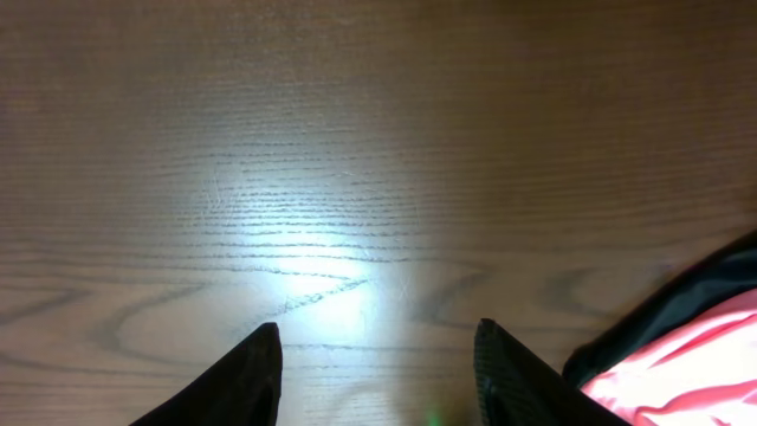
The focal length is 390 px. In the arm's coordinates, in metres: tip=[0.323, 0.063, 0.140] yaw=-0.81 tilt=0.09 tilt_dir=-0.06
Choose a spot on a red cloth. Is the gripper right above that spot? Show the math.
Red cloth: at (684, 382)
Spot straight below the gripper: (360, 178)
Offset right in the image ~ 0.259 m
Offset up in the image ~ -0.173 m
Image right, in the arm's axes = (cos(yaw), sin(yaw)) = (cos(-0.81), sin(-0.81)) = (0.689, -0.724)
Image up, in the arm's axes = (-sin(yaw), cos(yaw)) = (0.724, 0.689)
Move = offset right * image right + offset up * image up = 0.259 * (0.689, -0.724) + (-0.173) * (0.724, 0.689) = (0.053, -0.307) m
New position = tip + move = (0.323, 0.063) + (0.053, -0.307) = (0.376, -0.244) m
Length of the move = sqrt(0.053**2 + (-0.307)**2) = 0.312 m
Lined up (within 0.02 m)? 0.312 >= 0.02, so no
